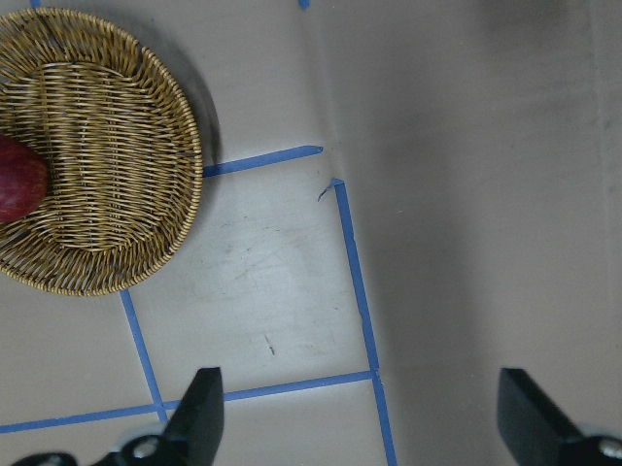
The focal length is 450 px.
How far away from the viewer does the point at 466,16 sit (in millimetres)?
382

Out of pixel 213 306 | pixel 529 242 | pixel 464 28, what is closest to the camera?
pixel 464 28

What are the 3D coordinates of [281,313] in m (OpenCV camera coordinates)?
(-0.034, 0.081, 0.449)

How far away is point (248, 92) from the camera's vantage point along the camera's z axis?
0.40 metres

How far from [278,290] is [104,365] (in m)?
0.20

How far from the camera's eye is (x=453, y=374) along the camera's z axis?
17.89 inches

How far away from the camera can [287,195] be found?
1.386 feet

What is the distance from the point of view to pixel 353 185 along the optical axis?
16.45 inches

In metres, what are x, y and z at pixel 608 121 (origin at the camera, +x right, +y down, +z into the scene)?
(0.259, -0.097, 0.395)

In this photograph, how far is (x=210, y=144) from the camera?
16.37 inches

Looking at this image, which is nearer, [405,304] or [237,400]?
[405,304]

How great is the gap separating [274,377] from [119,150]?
270 mm

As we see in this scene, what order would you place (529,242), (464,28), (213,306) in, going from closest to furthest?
(464,28) → (529,242) → (213,306)

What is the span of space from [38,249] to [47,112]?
13.0 centimetres

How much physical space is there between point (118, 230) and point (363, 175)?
240 millimetres

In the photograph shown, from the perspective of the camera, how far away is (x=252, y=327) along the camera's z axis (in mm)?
454

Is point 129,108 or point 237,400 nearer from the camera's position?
point 129,108

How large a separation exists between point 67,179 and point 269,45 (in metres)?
0.23

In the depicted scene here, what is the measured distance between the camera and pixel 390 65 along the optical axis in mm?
393

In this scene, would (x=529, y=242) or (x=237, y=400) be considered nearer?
(x=529, y=242)

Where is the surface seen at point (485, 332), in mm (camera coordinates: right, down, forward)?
(167, 99, 443)

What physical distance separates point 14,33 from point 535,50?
0.44 meters

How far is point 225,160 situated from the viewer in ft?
1.37
